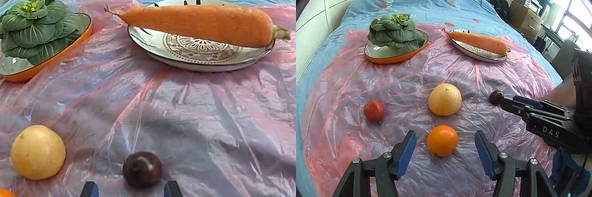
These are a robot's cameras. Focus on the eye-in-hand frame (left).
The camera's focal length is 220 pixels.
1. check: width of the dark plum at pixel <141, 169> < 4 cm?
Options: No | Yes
Yes
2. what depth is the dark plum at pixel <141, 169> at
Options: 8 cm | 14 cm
14 cm
